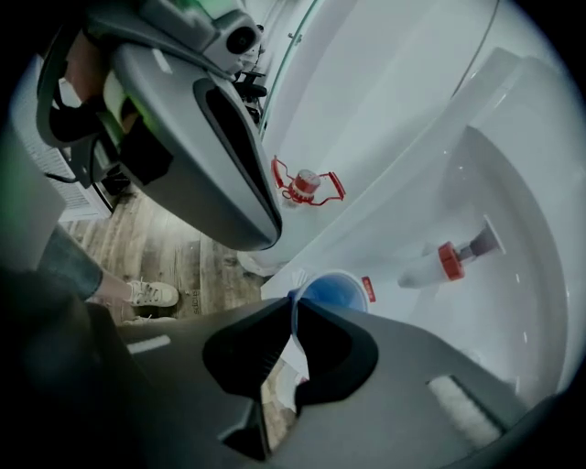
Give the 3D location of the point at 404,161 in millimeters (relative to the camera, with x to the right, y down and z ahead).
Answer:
(96, -62, 93)

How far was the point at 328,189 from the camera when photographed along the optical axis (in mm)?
362

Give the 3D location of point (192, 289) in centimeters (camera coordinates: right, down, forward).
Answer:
(-45.2, 25.9, 51.4)

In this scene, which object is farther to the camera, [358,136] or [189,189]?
[358,136]

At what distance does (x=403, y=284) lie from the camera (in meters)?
0.119

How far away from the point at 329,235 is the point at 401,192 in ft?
0.346

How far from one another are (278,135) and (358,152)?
295 millimetres

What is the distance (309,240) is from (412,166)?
13.17 inches

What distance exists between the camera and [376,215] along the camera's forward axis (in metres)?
0.131

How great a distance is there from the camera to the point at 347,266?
190mm

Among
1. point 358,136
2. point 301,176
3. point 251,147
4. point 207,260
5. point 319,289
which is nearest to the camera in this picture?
point 251,147

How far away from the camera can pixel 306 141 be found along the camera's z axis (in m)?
0.482

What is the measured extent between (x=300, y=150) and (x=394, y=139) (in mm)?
342

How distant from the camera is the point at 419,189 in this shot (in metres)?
0.092

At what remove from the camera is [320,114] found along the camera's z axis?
397mm

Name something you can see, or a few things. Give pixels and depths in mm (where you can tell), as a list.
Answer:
- white water dispenser [513,182]
- red-collared tap [448,258]
- blue cup [334,294]: 135 mm

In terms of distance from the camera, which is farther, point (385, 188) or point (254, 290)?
point (254, 290)

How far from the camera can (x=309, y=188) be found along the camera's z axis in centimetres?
32.2
